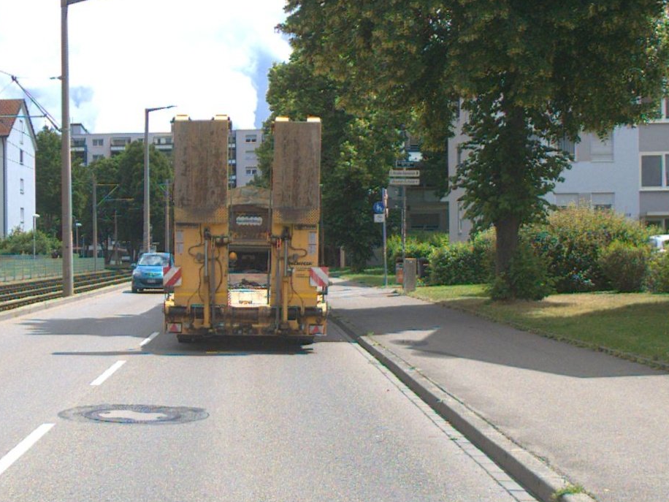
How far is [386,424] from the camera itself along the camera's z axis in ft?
35.4

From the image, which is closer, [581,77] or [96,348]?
[96,348]

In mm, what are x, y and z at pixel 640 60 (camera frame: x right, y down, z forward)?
(6957, -4158, 27708)

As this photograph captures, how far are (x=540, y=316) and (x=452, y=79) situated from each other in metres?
5.03

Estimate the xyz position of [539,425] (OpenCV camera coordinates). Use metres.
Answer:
(1.68, 1.38, 9.94)

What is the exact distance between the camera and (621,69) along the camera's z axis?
27.9 meters

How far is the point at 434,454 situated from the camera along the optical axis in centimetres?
914

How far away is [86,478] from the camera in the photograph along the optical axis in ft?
25.6

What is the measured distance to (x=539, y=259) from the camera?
90.0ft

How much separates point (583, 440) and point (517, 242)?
18.8 meters

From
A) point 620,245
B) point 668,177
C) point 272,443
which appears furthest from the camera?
point 668,177

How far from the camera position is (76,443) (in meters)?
9.24

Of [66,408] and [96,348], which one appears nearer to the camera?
[66,408]

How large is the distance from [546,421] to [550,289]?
2277cm

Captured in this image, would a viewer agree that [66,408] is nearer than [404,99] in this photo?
Yes

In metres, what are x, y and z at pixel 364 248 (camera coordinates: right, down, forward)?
(1.82, -0.14, 72.01)

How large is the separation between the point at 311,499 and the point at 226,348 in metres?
11.7

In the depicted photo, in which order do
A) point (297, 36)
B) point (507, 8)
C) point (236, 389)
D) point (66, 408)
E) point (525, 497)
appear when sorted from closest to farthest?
point (525, 497), point (66, 408), point (236, 389), point (507, 8), point (297, 36)

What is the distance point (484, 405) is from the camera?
11.1m

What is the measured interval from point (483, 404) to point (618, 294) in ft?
64.4

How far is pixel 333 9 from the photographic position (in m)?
25.1

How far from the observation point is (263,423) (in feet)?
34.7

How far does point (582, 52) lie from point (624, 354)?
12.5 metres
